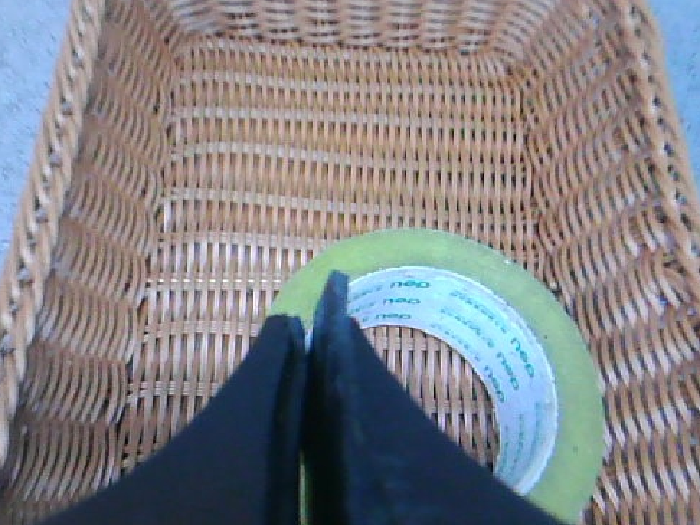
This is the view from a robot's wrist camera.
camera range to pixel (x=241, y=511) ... 6.4 cm
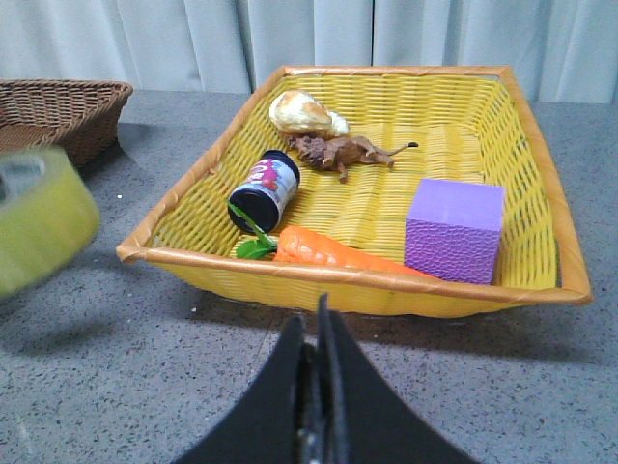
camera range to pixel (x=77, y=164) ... 55.4 cm
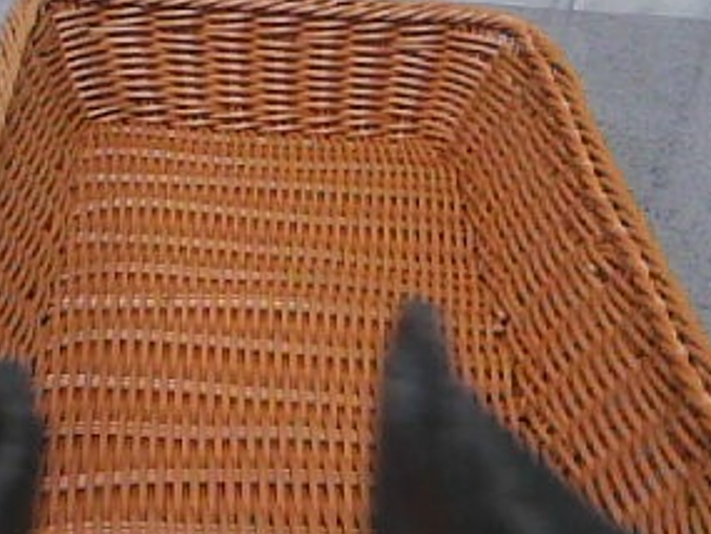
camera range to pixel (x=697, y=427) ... 36.5 cm
